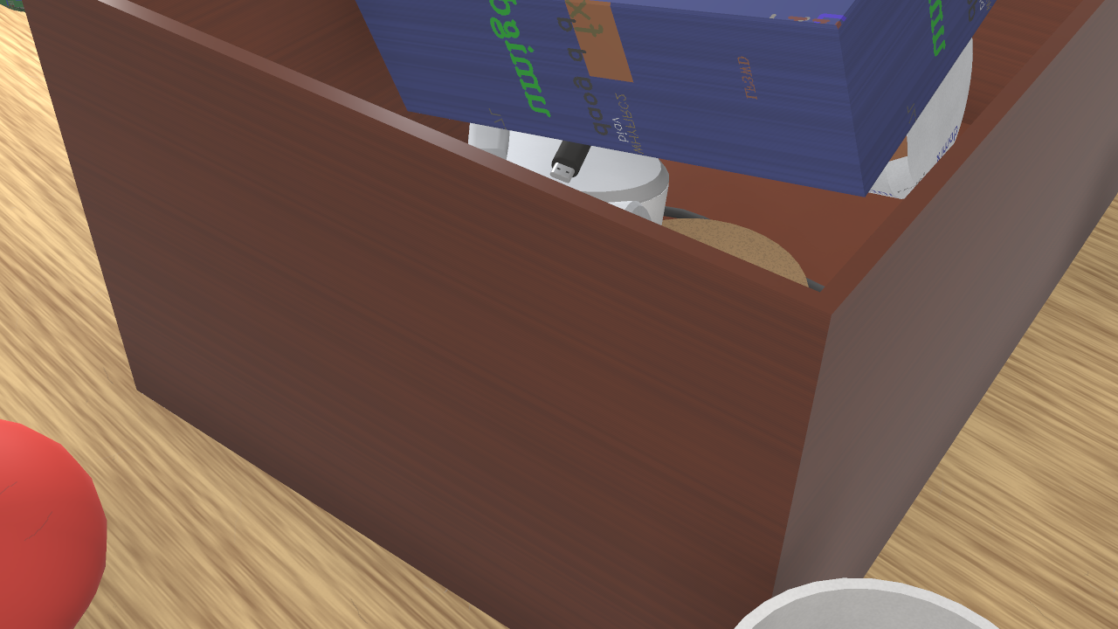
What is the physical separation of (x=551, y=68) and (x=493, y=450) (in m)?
0.141

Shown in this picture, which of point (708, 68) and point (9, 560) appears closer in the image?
point (9, 560)

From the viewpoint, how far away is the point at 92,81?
352mm

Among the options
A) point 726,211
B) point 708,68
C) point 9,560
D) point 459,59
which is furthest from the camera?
point 726,211

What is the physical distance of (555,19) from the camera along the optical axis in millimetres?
381

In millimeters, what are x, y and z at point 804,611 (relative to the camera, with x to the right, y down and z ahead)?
(57, 68, 275)

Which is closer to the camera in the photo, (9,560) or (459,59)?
(9,560)

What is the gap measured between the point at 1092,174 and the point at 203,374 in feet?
1.118

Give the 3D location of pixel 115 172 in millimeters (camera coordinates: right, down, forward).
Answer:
(-138, -44, 373)

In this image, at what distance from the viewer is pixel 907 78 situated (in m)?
0.363

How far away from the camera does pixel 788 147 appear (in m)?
0.362

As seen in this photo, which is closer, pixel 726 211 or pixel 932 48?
pixel 932 48

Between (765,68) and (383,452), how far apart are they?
0.160 metres

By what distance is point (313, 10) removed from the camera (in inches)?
17.50

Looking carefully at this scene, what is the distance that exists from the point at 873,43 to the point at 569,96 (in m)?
0.108

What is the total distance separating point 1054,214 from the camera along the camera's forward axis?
422 mm

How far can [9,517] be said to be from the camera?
12.80 inches

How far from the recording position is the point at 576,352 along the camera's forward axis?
282mm

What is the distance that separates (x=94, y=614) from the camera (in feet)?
1.236

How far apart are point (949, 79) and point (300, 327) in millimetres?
263

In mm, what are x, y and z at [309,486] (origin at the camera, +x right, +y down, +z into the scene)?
(-85, 58, 408)

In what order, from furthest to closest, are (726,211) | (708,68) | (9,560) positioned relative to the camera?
(726,211)
(708,68)
(9,560)

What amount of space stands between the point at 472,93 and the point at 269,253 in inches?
4.87
